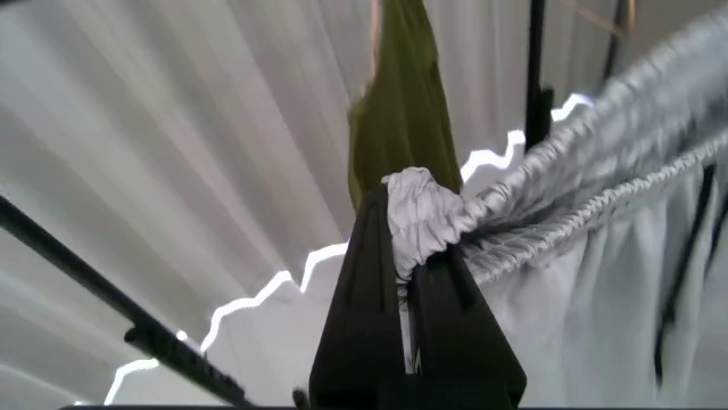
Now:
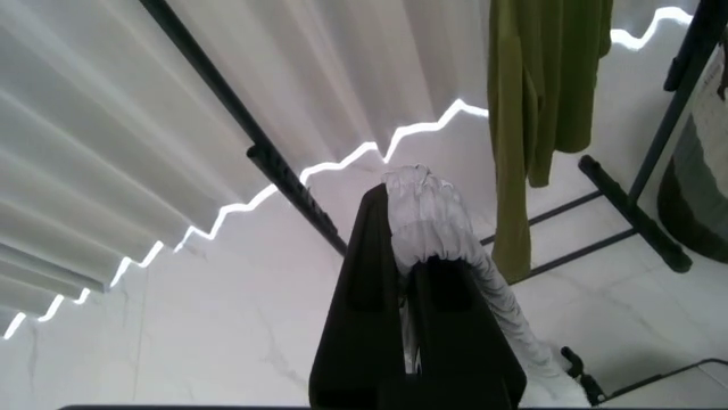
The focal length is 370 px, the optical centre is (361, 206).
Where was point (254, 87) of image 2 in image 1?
[153, 236]
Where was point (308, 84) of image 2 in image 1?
[212, 227]
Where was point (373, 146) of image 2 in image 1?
[288, 277]
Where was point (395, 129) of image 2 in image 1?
[307, 256]
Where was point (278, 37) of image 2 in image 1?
[176, 187]
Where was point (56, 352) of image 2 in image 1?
out of view
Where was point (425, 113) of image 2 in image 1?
[333, 237]
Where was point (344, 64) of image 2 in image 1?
[247, 204]
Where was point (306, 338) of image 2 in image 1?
out of view
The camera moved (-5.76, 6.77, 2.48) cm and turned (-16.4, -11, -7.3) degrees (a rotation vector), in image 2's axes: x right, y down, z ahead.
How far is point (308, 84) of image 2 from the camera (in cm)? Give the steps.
In image 1: (212, 227)
Lens distortion: small
Without the rotation = (212, 227) rotated by (16.4, 11, 7.3) degrees = (292, 107)
Shift in y = 107 − 84 = 23 px
Pixels from centre = 107 − 206 = -99 px
Depth = (focal length × move down − pixels from centre × move ahead) ÷ shift = (370 × 6.77 − (-99) × 2.48) ÷ 23 = (2504.9 − (-245.52)) ÷ 23 = 2750.42 ÷ 23 = 119.6 cm
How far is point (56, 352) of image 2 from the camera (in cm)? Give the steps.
In image 1: out of view, so can't triangulate
Depth by eye ≈ 144.0 cm
